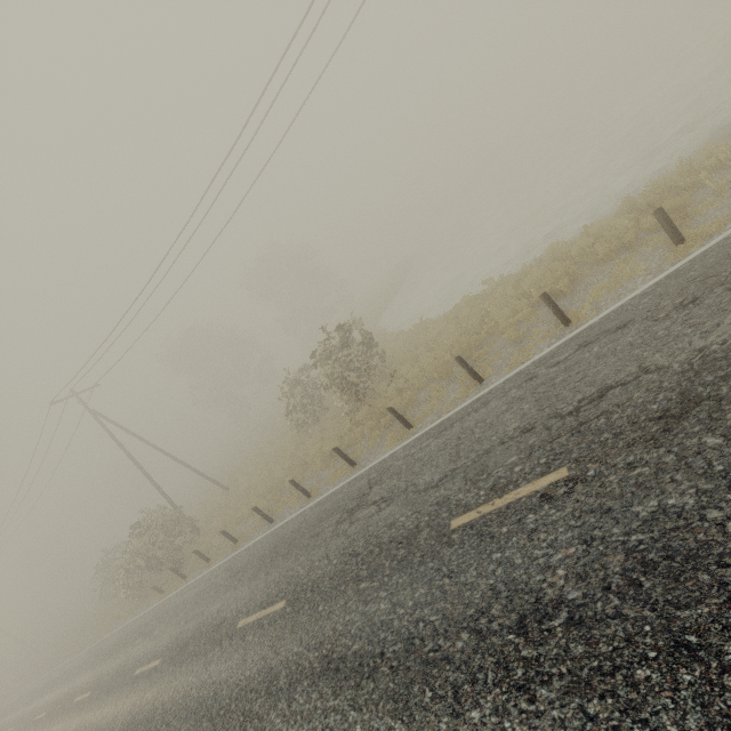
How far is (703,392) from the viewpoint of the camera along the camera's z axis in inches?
188

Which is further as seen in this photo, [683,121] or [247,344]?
[247,344]

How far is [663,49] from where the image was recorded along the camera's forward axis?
25.3m

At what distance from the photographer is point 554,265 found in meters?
10.3

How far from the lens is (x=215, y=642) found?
10.3m

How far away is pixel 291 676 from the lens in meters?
6.89

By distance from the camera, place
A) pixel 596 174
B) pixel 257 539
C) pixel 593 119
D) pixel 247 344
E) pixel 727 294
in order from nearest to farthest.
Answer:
pixel 727 294, pixel 257 539, pixel 596 174, pixel 593 119, pixel 247 344

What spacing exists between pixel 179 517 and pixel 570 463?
2417 centimetres

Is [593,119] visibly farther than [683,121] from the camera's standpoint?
Yes

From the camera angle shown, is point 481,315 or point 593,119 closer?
point 481,315

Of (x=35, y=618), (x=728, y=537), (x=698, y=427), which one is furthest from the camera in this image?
(x=35, y=618)

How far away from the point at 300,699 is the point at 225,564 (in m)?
9.84

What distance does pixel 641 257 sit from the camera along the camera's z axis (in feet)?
27.9

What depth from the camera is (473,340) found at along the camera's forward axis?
11.4 metres

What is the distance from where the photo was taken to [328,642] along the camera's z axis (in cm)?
679

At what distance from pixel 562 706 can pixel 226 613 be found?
1049cm

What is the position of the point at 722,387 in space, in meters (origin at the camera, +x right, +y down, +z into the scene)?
(4.51, 0.28, 4.62)

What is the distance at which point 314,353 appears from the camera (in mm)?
15945

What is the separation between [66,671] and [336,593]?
93.6 ft

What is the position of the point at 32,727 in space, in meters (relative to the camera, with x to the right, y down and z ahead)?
(-17.69, 19.21, 19.42)

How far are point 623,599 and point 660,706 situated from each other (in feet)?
2.87

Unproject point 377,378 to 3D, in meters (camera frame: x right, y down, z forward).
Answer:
(0.58, 0.64, 17.78)
